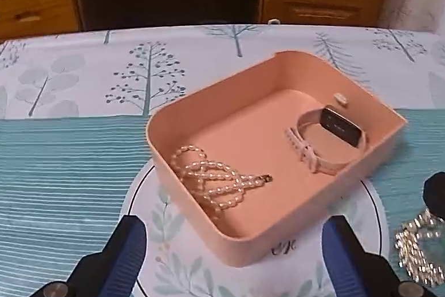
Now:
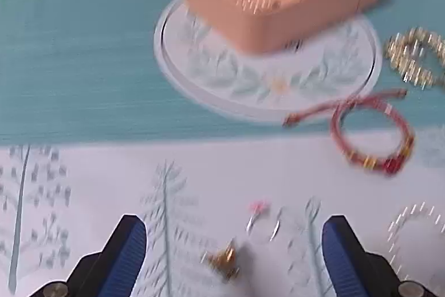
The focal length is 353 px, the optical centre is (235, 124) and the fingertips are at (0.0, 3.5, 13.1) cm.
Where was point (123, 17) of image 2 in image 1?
[86, 186]
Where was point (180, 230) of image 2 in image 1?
out of view
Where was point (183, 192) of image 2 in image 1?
out of view
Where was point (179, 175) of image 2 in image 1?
out of view
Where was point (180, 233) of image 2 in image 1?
out of view
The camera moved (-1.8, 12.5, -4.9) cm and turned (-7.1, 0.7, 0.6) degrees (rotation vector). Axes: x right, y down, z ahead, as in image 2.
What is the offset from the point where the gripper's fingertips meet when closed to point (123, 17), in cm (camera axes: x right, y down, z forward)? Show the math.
In image 1: (86, 186)
Lens distortion: too large to triangulate
Depth by eye ≈ 32.0 cm
Right of the camera ≈ -10.9 cm
Down from the camera ≈ -10.4 cm
From the fingertips = (right, down, depth) − fingertips = (-10.9, -10.4, 32.0) − (0.0, 3.5, 13.1) = (-10.9, -13.9, 18.9) cm
If I closed now, would that point be between the fingertips? no
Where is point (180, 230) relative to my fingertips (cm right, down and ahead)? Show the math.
In image 1: out of view, so can't triangulate
Depth by eye ≈ 19.9 cm
Right of the camera ≈ -3.2 cm
Down from the camera ≈ 6.2 cm
From the fingertips = (right, down, depth) − fingertips = (-3.2, 6.2, 19.9) − (0.0, 3.5, 13.1) = (-3.2, 2.7, 6.8) cm
If I closed now, would that point be between the fingertips? no
